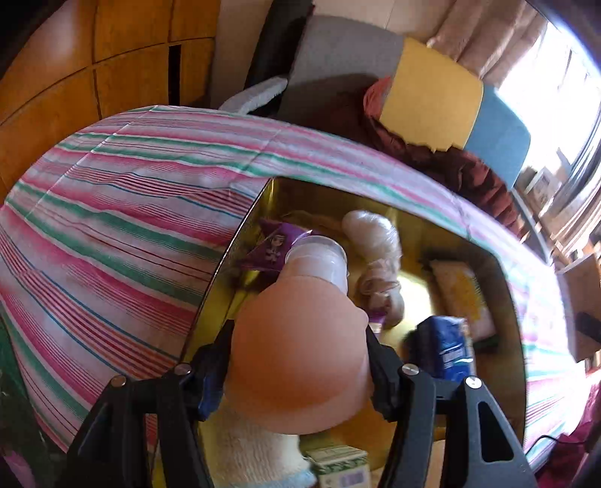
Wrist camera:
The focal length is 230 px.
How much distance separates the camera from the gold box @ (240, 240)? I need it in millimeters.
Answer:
Approx. 158 mm.
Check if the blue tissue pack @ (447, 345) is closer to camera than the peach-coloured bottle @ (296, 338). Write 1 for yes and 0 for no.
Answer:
0
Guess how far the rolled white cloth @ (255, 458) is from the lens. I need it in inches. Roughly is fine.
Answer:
Approx. 3 in.
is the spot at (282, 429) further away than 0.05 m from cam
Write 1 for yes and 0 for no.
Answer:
1
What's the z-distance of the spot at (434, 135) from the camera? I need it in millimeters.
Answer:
Approx. 690 mm.
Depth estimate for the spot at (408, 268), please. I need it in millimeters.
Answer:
Approx. 225 mm.
